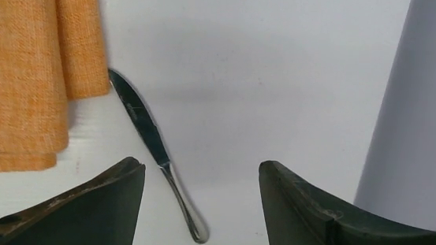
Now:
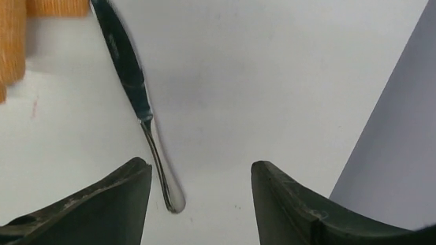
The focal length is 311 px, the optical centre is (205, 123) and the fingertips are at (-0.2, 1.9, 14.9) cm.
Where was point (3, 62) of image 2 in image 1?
[54, 138]
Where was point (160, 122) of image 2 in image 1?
[177, 165]
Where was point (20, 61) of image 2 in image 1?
[65, 134]
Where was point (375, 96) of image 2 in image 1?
[378, 101]
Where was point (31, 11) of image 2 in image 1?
[70, 97]
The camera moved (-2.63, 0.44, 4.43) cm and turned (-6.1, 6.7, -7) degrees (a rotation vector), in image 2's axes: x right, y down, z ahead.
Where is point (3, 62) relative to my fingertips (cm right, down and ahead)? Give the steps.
Same point in image 1: (54, 138)
Lens distortion: small
Without the rotation = (54, 138) rotated by (6.1, -6.7, 7) degrees = (7, 83)
Parallax in y = 83 - 62 = 21 px
Pixels from centre = 83 - 123 = -40 px
Depth = (focal length * move down - pixels from centre * move ahead) / parallax = (311 * 0.44 - (-40) * 4.43) / 21 = (136.84 - (-177.2)) / 21 = 314.04 / 21 = 15.0 cm
Right of the camera: about -9.9 cm
Down from the camera: about -3.0 cm
Offset = (right, down, depth) - fingertips = (-9.9, -3.0, 15.0) - (-0.2, 1.9, 14.9) = (-9.7, -4.9, 0.1) cm
If I closed now, would that point be between the fingertips? no
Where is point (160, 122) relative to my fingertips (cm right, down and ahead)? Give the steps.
Same point in image 1: (177, 165)
Lens distortion: small
Without the rotation = (177, 165) rotated by (6.1, -6.7, 7) degrees = (137, 126)
Parallax in x = 137 - 160 = -23 px
Pixels from centre = 137 - 205 = -68 px
Depth = (focal length * move right - pixels from centre * move ahead) / parallax = (311 * (-2.63) - (-68) * 4.43) / (-23) = (-817.93 - (-301.24)) / (-23) = -516.69 / (-23) = 22.5 cm
Right of the camera = (x - centre x) * depth / focal length = (160 - 205) * 22.5 / 311 = -3.3 cm
Down from the camera = (y - centre y) * depth / focal length = (122 - 123) * 22.5 / 311 = -0.1 cm
Offset = (right, down, depth) - fingertips = (-3.3, -0.1, 22.5) - (-0.2, 1.9, 14.9) = (-3.1, -2.0, 7.6) cm
If I closed now, would that point be between the fingertips? no
